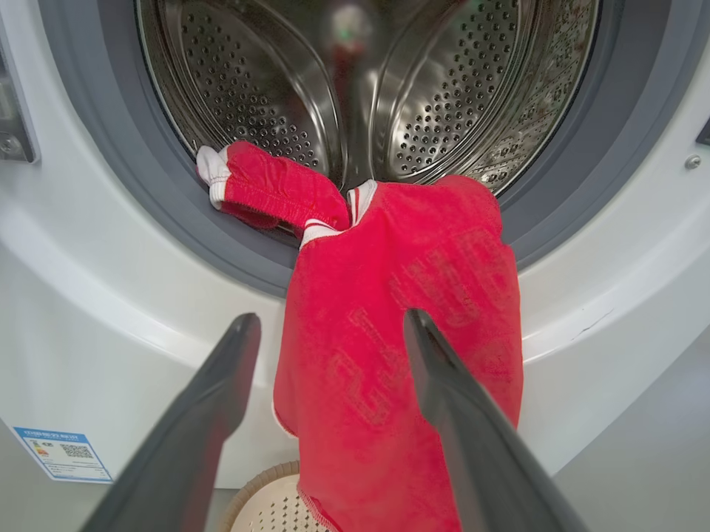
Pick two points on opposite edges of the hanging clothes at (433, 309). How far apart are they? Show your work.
Real size ≈ 15.3 cm
Edge pixels: (279, 358), (518, 283)
Size in pixels = sqrt((518 - 279)^2 + (358 - 283)^2) = 250 px
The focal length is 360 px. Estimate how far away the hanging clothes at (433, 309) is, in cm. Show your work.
Distance from the camera = focal length * real size / size in pixels = 360 * 15.3 / 250 = 22.0 cm
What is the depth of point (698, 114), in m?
0.185
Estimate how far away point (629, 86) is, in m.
0.187
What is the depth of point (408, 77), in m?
0.454
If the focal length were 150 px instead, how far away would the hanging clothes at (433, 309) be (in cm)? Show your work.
Distance from the camera = focal length * real size / size in pixels = 150 * 15.3 / 250 = 9.2 cm
